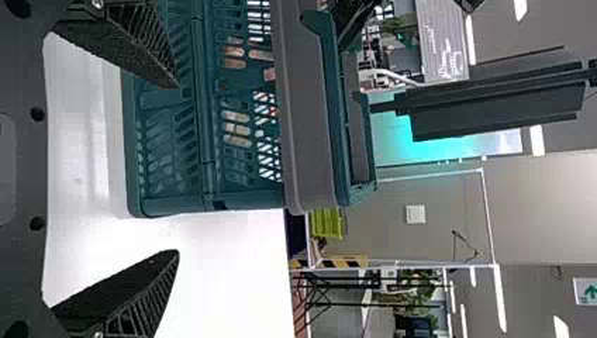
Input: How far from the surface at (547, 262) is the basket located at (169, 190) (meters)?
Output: 2.35 m
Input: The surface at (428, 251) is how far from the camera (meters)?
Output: 2.10 m
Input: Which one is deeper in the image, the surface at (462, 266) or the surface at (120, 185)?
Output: the surface at (462, 266)
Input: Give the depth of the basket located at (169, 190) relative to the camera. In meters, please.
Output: 0.33 m
